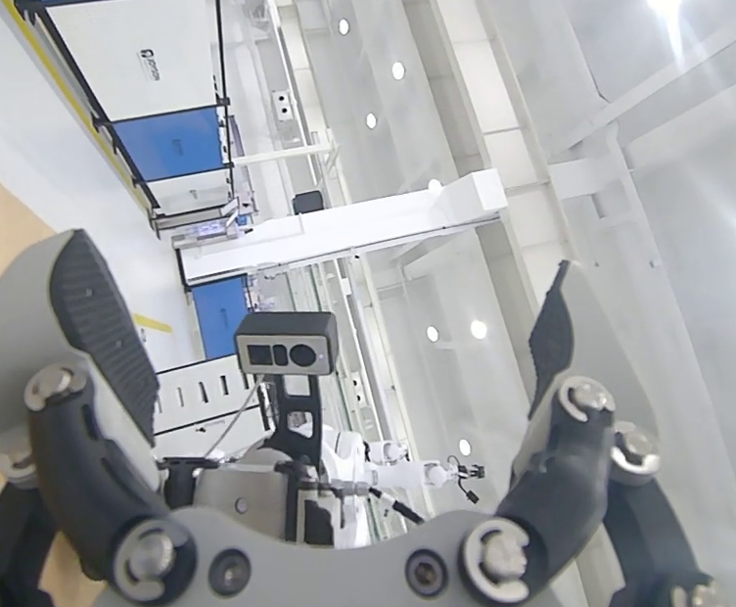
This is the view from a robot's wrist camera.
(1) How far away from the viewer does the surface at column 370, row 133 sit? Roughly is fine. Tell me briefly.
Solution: 7.0 metres or so.
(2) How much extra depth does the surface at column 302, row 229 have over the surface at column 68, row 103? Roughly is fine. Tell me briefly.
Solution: The gap is 3.1 metres.
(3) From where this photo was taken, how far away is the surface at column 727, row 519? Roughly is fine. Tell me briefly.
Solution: Roughly 4.8 metres.
